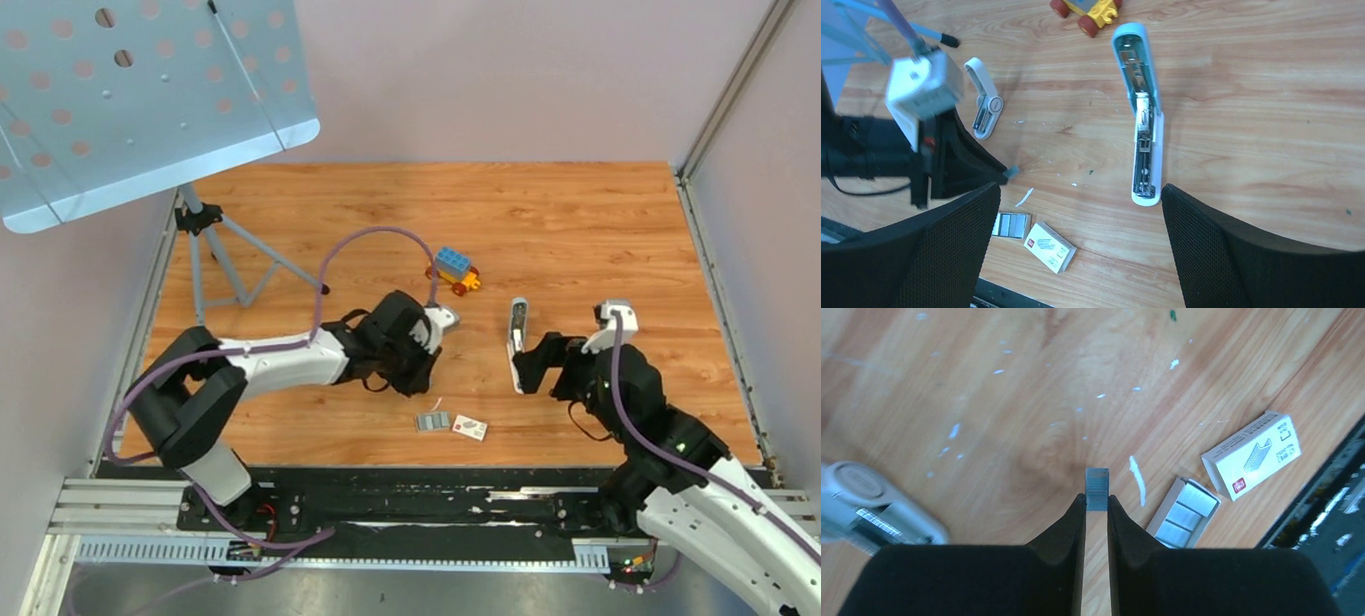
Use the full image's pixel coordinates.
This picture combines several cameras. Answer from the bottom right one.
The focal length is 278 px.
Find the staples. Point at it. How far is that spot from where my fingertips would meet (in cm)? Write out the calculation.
Where the fingertips would meet: pixel (1096, 499), depth ~ 14.9 cm
Staples: pixel (1097, 487), depth ~ 14.5 cm
Forward = object depth - fingertip depth = 14.5 - 14.9 = -0.4 cm
Right of the fingertips ~ 0.1 cm
Down from the fingertips ~ -0.6 cm
Distance = sqrt(forward**2 + right**2 + down**2) = sqrt((-0.4)**2 + 0.1**2 + (-0.6)**2) = 0.7 cm
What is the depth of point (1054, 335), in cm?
14.1
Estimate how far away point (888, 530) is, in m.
0.132
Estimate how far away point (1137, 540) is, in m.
0.085
